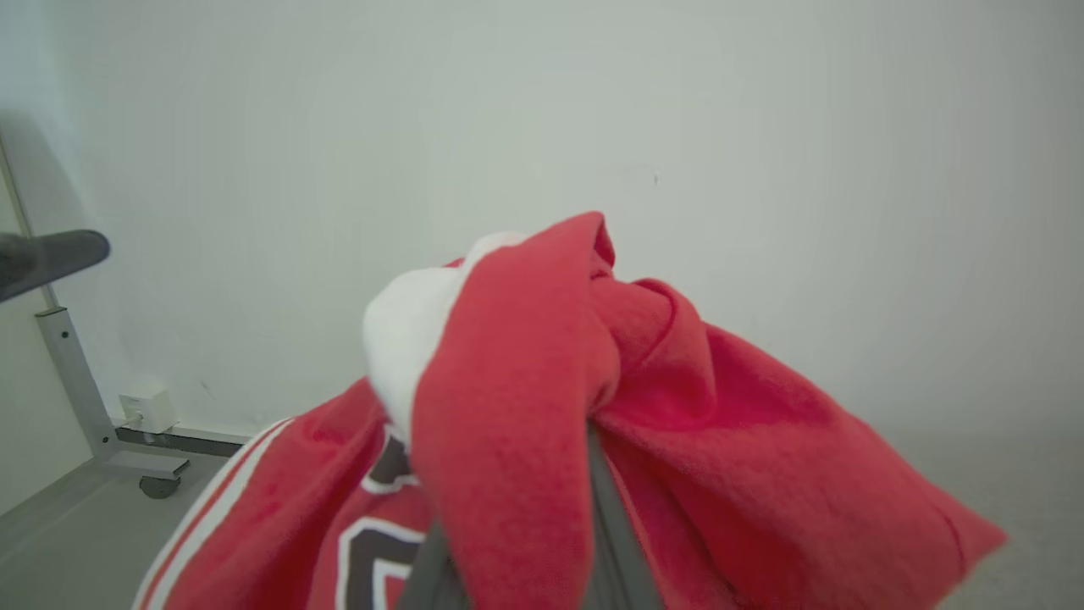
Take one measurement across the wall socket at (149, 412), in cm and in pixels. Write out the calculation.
Actual span ≈ 9.7 cm
Endpoints: (125, 415), (173, 410)
Span in pixels = sqrt((173 - 125)^2 + (415 - 410)^2) = 48 px
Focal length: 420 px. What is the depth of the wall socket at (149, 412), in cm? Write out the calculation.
Distance = focal length * actual span / span in pixels = 420 * 9.7 / 48 = 84.9 cm
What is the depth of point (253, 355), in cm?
79.8
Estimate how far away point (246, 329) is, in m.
0.778
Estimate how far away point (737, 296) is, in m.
0.624
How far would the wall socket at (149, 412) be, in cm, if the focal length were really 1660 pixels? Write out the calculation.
Distance = focal length * actual span / span in pixels = 1660 * 9.7 / 48 = 335.5 cm
